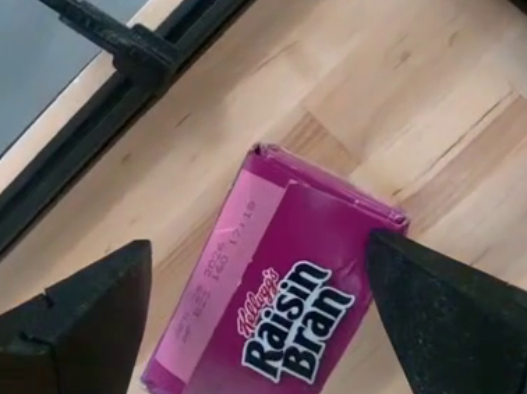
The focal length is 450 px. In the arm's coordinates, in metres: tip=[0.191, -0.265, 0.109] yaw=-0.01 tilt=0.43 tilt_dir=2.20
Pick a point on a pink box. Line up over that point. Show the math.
Pink box: at (276, 286)
Where the gripper would land: (271, 242)
Error right in the image ≈ 0.001 m
Error up in the image ≈ -0.012 m
Image right, in the arm's axes = (cos(yaw), sin(yaw)) = (cos(-0.01), sin(-0.01)) = (1.000, -0.010)
Image up, in the arm's axes = (-sin(yaw), cos(yaw)) = (0.010, 1.000)
Move = error right · image right + error up · image up = 0.001 · (1.000, -0.010) + (-0.012) · (0.010, 1.000) = (0.001, -0.012) m
New position = tip + move = (0.191, -0.265) + (0.001, -0.012) = (0.192, -0.277) m
Length of the move = √(0.001² + (-0.012)²) = 0.012 m
Lined up before moving (within 0.02 m)? 0.012 < 0.02, so yes
